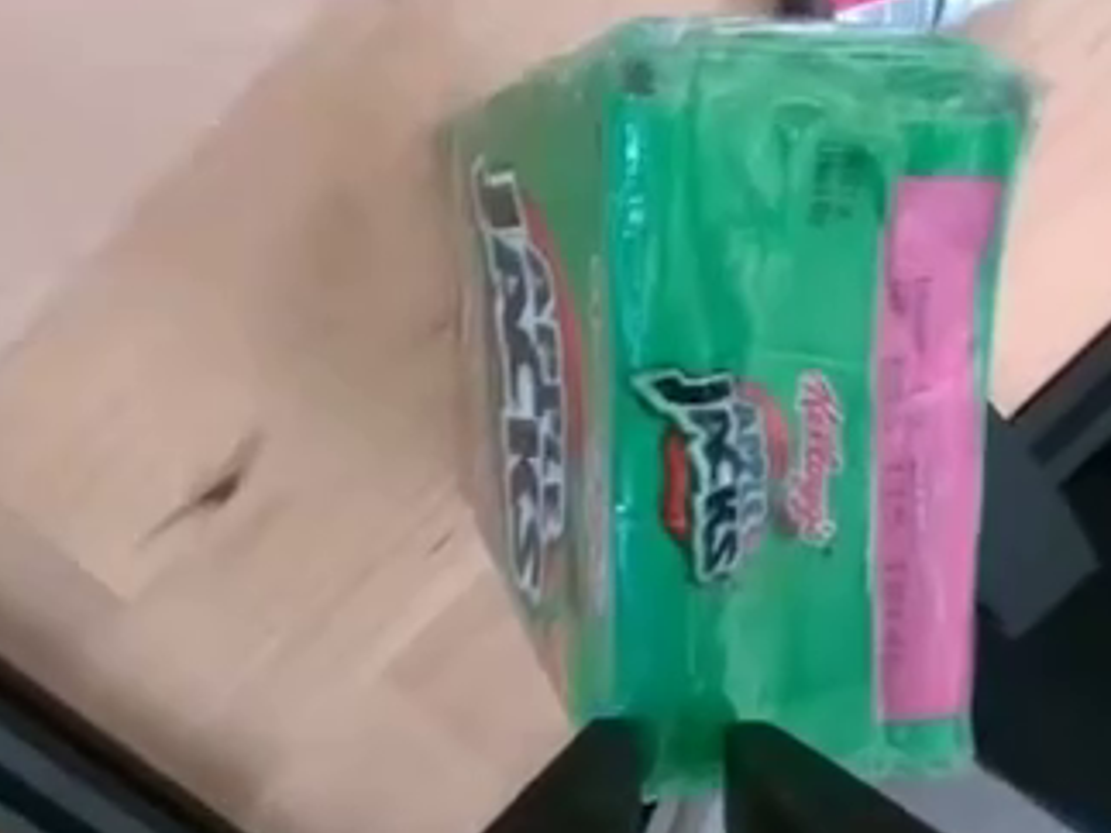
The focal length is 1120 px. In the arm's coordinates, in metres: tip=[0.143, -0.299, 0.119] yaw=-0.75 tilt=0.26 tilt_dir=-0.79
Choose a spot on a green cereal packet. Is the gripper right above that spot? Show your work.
Green cereal packet: at (748, 404)
Where the gripper would land: (686, 779)
Error right in the image ≈ 0.006 m
Error up in the image ≈ 0.036 m
Image right, in the arm's axes = (cos(yaw), sin(yaw)) = (cos(-0.75), sin(-0.75)) = (0.732, -0.682)
Image up, in the arm's axes = (-sin(yaw), cos(yaw)) = (0.682, 0.732)
Move = error right * image right + error up * image up = 0.006 * (0.732, -0.682) + 0.036 * (0.682, 0.732) = (0.029, 0.022) m
Goal = tip + move = (0.143, -0.299) + (0.029, 0.022) = (0.172, -0.277) m
Distance to move = sqrt(0.029^2 + 0.022^2) = 0.036 m
Lined up (within 0.02 m)? 0.036 >= 0.02, so no
